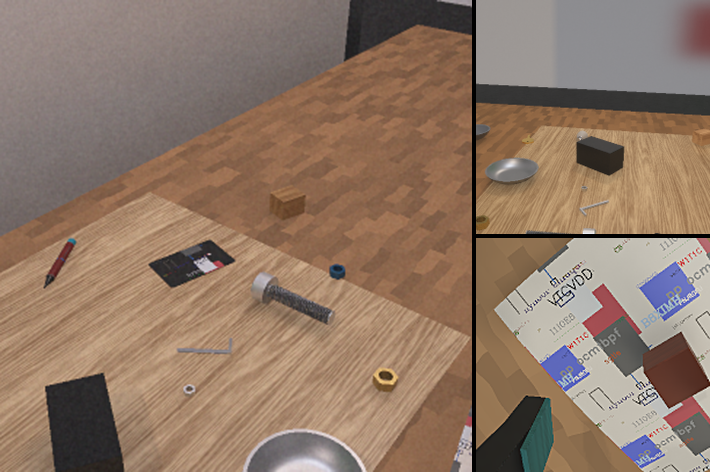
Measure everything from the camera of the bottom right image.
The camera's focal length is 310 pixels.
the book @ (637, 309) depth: 6.8 in
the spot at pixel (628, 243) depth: 6.3 in
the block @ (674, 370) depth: 6.1 in
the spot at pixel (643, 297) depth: 6.7 in
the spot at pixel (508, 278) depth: 7.4 in
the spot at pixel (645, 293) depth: 6.7 in
